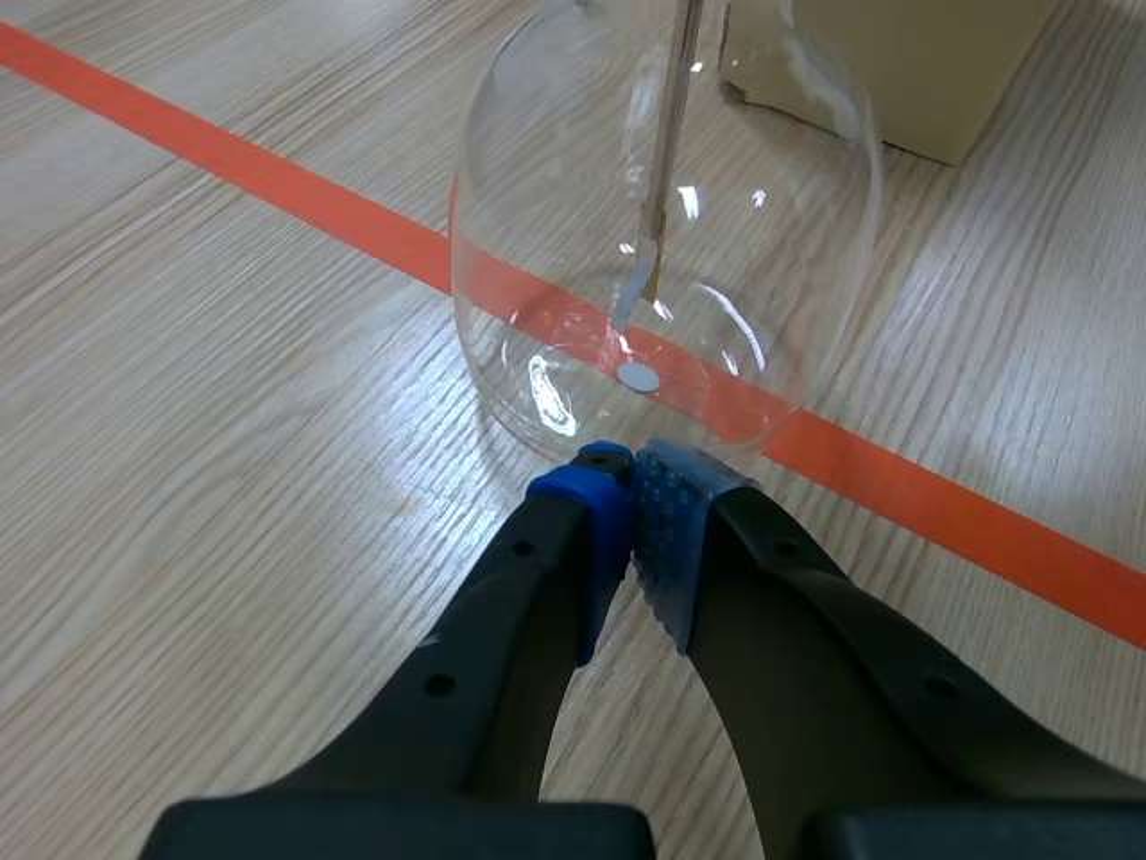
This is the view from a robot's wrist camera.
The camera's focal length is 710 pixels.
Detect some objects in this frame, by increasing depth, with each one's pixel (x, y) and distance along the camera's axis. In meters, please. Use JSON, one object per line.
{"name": "cardboard box", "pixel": [933, 74], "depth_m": 0.235}
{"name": "clear glass cup", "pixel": [770, 219], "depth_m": 0.236}

